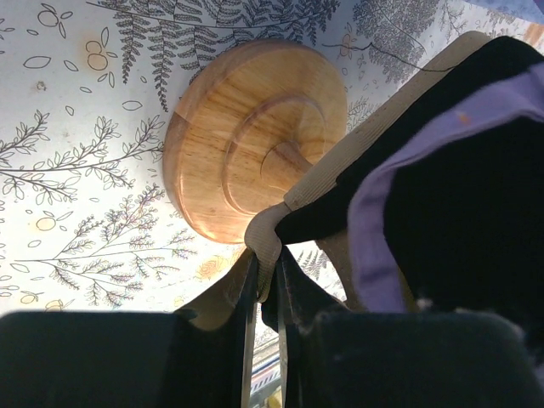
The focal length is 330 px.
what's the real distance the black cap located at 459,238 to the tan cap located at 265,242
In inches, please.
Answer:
3.2
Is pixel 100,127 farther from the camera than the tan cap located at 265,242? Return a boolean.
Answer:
true
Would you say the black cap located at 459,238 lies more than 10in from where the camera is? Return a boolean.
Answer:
false
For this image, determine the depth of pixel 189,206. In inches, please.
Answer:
8.5
